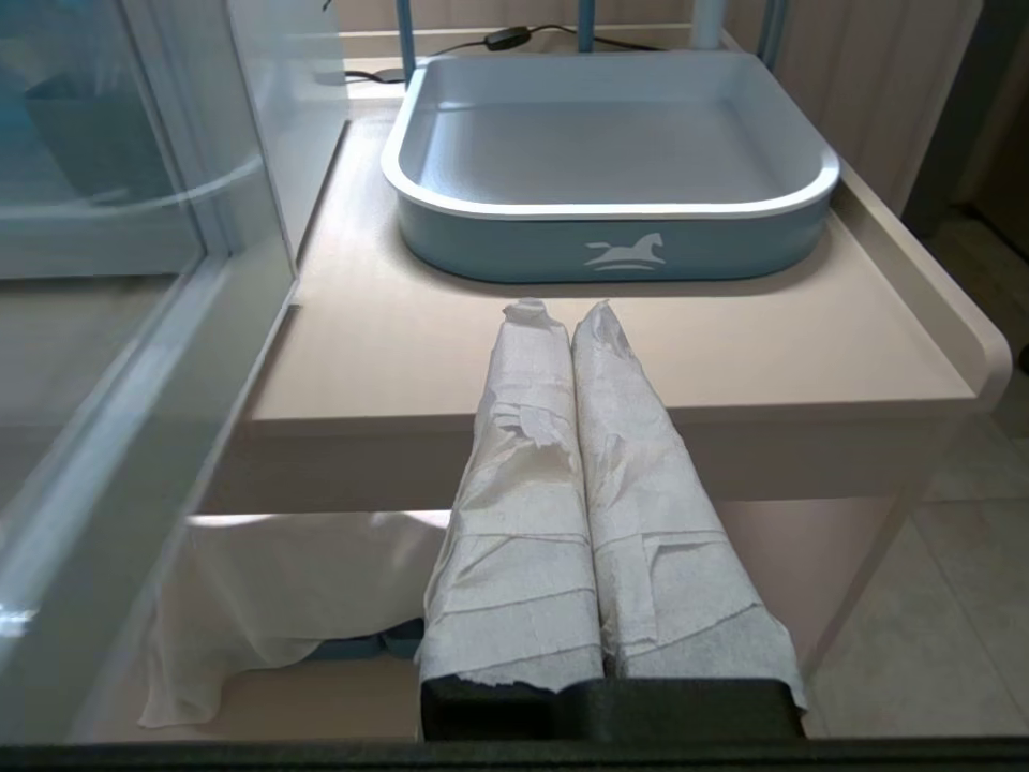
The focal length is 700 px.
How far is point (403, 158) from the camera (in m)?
0.560
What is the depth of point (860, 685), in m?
1.175
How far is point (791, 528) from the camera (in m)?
0.679
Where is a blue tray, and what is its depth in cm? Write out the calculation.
Location: (612, 229)
Endpoints: (383, 174), (838, 159)
Size in the image = √((838 - 383)² + (174 - 159)²) = 455 px
Physical size ≈ 33.9 cm
Distance = focal length · physical size / size in the image = 700 · 33.9 / 455 = 52.2 cm
